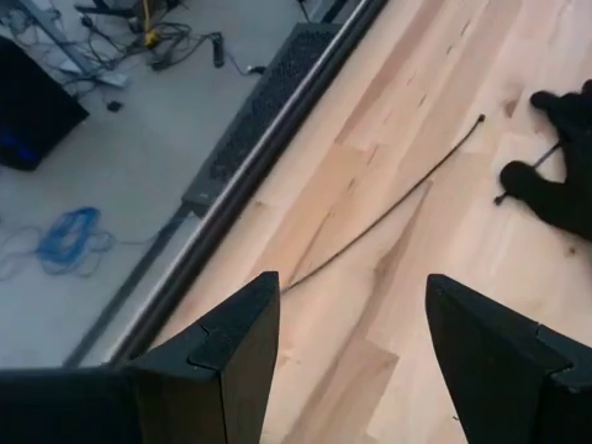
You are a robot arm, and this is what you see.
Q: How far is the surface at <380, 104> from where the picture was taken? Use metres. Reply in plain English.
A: From the lens, the surface at <380, 104> is about 0.476 m away.
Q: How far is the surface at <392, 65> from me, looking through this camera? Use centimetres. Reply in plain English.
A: Measured from the camera, the surface at <392, 65> is 50.2 cm away.
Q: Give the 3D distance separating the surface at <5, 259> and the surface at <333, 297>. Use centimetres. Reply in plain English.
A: The direct distance between the surface at <5, 259> and the surface at <333, 297> works out to 206.7 cm.
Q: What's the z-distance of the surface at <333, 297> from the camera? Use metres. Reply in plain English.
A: The depth of the surface at <333, 297> is 0.374 m.
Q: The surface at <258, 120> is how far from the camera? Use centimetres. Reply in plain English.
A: The surface at <258, 120> appears at a camera distance of 94.2 cm.
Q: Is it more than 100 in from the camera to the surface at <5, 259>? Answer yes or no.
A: No.
